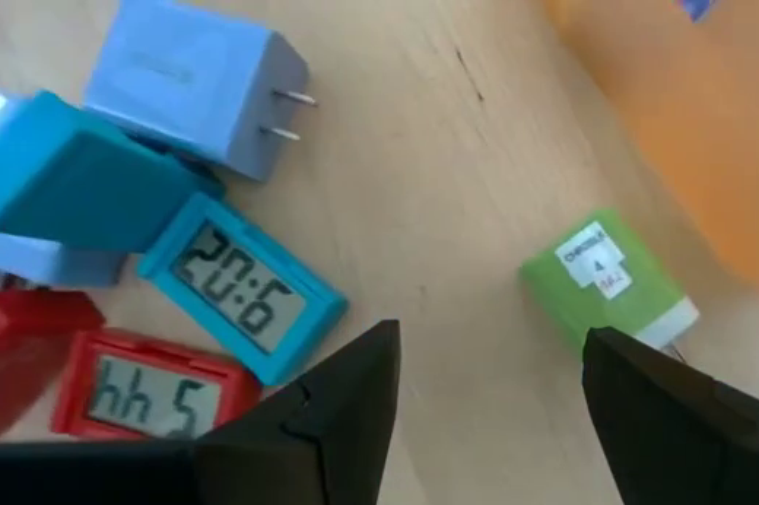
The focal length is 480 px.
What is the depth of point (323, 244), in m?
0.16
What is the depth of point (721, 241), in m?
0.15
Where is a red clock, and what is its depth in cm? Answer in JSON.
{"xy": [153, 386], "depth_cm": 15.0}
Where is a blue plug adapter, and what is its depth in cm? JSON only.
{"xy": [197, 79], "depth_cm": 14.4}
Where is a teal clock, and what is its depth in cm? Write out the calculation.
Location: (241, 301)
Edges: (171, 229), (313, 348)
Size in the image = sqrt((313 - 171)**2 + (348 - 229)**2) = 185 px
Physical size ~ 6.0 cm
Depth = focal length * physical size / size in the image = 480 * 6.0 / 185 = 15.6 cm
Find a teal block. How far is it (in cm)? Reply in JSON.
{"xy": [73, 181], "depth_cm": 11.9}
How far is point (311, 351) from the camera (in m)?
0.15
